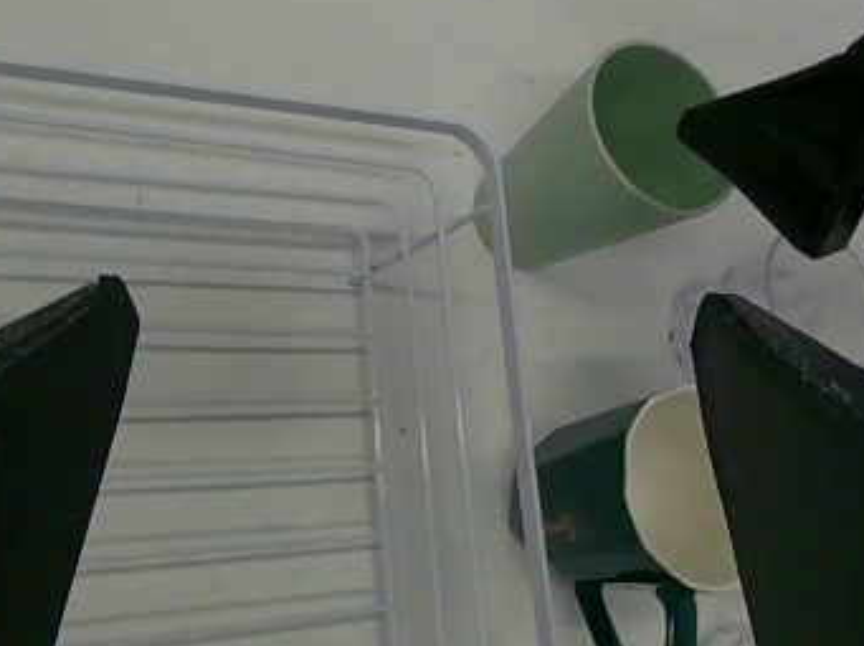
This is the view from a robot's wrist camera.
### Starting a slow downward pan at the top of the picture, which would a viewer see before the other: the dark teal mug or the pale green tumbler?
the pale green tumbler

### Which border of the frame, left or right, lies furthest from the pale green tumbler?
left

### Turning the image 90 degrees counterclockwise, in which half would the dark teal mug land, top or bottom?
top

